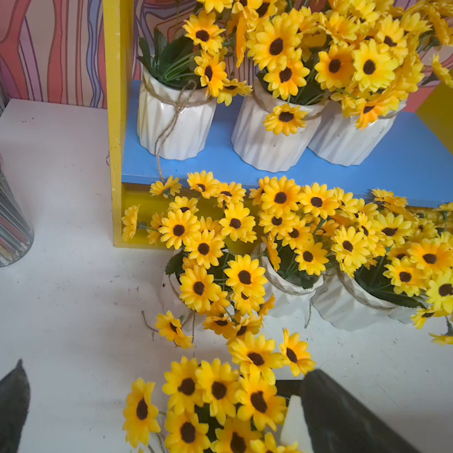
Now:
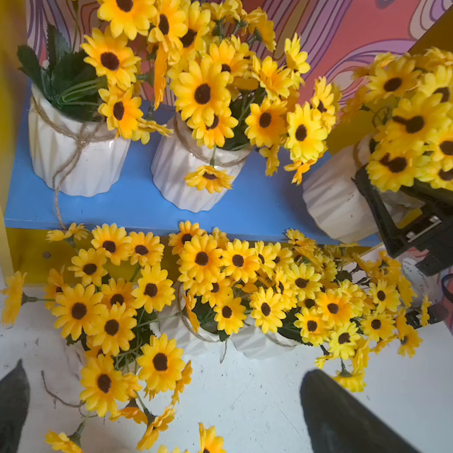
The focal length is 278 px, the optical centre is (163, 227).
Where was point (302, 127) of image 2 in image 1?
[369, 62]
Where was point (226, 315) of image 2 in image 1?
[307, 259]
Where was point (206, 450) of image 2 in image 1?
[290, 349]
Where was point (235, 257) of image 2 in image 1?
[313, 199]
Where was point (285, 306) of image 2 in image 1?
[369, 247]
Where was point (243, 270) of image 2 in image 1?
[322, 209]
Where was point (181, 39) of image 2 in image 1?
[257, 10]
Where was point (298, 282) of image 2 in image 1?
[385, 231]
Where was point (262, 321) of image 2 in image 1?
[344, 255]
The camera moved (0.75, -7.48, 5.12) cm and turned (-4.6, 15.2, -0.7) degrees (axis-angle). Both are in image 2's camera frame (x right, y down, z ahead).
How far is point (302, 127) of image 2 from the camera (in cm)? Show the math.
In image 1: (369, 62)
Lens distortion: small, but non-square pixels can throw off triangulation
Depth: about 19.9 cm
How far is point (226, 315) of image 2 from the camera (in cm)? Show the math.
In image 1: (307, 259)
Lens distortion: small, but non-square pixels can throw off triangulation
Depth: about 28.5 cm
